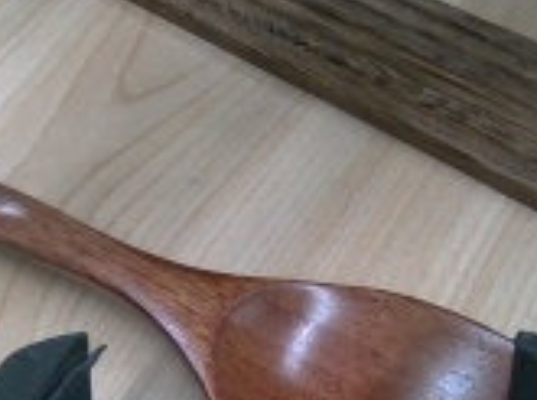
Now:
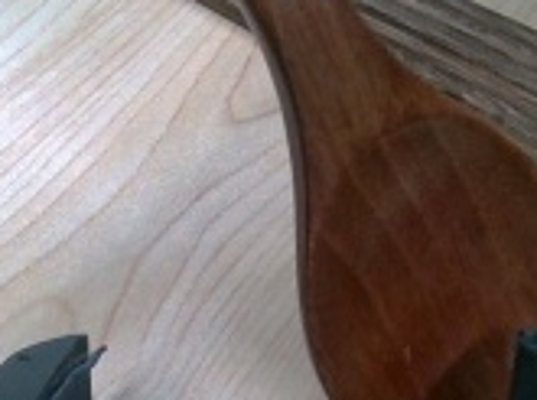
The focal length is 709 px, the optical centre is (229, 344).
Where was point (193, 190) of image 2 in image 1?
[85, 168]
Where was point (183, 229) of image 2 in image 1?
[75, 207]
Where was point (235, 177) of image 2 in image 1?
[127, 153]
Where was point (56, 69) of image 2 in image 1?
out of view
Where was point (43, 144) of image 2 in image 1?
out of view
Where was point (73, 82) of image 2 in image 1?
out of view
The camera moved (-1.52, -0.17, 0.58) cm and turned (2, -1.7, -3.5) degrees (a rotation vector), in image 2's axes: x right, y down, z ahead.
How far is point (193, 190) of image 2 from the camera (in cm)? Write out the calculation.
Match in image 1: (85, 168)
Lens distortion: small
With the camera's turn undone = (85, 168) rotated by (-2, 1.7, 3.5) degrees = (118, 187)
Disparity in x = 118 - 193 = -75 px
Pixels from centre = 118 - 229 = -111 px
Depth = (focal length * move right - pixels from centre * move ahead) / disparity = (709 * (-1.52) - (-111) * 0.58) / (-75) = (-1077.68 - (-64.38)) / (-75) = -1013.3 / (-75) = 13.5 cm
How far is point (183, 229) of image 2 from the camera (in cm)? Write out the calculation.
Match in image 1: (75, 207)
Lens distortion: small
With the camera's turn undone = (75, 207) rotated by (-2, 1.7, 3.5) degrees = (106, 225)
Disparity in x = 106 - 183 = -77 px
Pixels from centre = 106 - 229 = -123 px
Depth = (focal length * move right - pixels from centre * move ahead) / disparity = (709 * (-1.52) - (-123) * 0.58) / (-77) = (-1077.68 - (-71.34)) / (-77) = -1006.34 / (-77) = 13.1 cm
